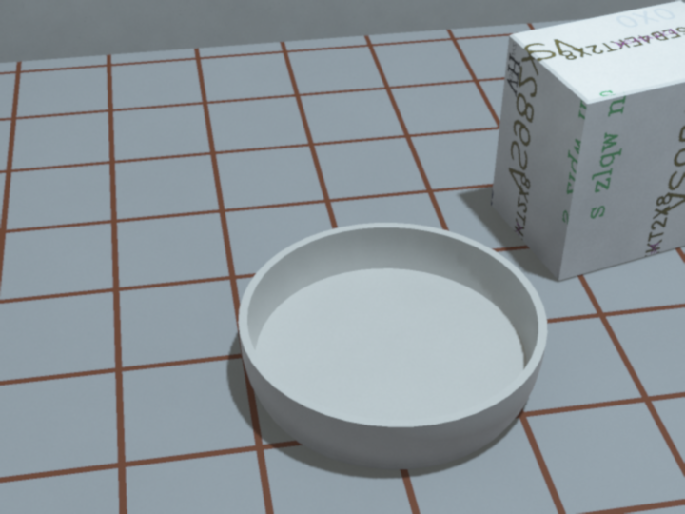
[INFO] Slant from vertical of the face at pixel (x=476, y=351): 90 deg
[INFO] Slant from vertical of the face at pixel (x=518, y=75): 0 deg
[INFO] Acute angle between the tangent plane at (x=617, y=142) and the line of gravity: 0 deg
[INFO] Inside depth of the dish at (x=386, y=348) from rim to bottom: 0.016 m
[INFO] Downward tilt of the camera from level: 38 deg
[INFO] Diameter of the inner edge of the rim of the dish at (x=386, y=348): 0.087 m
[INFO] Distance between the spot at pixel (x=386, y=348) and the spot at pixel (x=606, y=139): 0.094 m
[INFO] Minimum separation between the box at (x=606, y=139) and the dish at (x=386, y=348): 0.026 m
